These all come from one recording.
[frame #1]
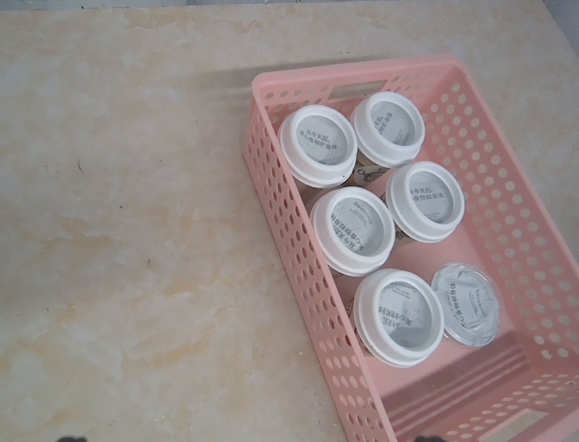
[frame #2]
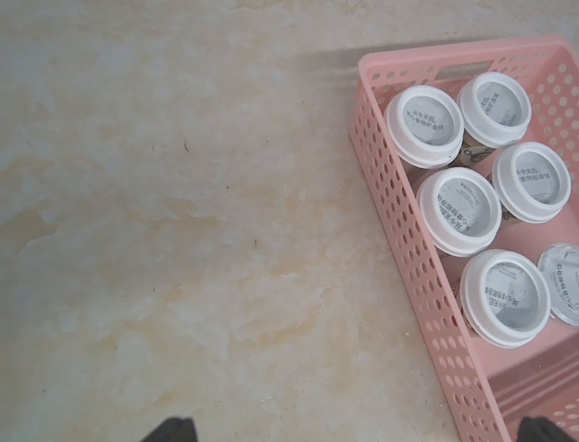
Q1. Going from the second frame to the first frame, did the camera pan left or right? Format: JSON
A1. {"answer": "right"}

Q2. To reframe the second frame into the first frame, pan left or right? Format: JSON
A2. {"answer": "right"}

